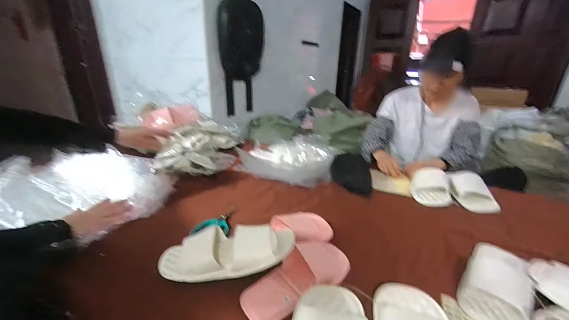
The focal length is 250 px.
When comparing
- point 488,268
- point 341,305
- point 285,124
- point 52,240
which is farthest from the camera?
point 285,124

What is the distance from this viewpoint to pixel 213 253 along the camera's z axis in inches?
18.81

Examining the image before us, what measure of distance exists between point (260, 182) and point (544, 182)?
6.502 ft

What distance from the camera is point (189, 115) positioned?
120.5cm

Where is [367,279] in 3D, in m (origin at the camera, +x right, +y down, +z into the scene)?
(0.164, 0.235, 0.490)

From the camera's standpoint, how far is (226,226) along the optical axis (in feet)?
2.09

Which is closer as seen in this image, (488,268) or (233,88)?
(488,268)

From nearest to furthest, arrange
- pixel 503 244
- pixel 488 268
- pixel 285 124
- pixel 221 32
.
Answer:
pixel 488 268
pixel 503 244
pixel 221 32
pixel 285 124

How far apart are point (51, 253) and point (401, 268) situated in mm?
739

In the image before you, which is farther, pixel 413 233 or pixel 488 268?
pixel 413 233

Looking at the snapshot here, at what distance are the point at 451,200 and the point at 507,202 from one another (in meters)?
0.21

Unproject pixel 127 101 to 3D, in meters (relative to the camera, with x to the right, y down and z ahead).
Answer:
(-1.431, -0.530, 2.268)

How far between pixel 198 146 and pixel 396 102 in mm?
973

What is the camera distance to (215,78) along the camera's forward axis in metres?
1.97

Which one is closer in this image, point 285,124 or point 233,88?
point 233,88

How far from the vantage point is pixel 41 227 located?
0.53 m

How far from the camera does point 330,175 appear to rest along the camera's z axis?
0.89 m

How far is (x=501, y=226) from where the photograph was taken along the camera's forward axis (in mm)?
672

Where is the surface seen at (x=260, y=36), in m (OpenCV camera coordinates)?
(-0.203, -1.046, 2.098)

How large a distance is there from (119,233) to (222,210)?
0.839 ft

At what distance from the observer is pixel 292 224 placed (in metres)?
0.60

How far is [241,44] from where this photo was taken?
6.490ft

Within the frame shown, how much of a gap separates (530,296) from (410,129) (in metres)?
0.88
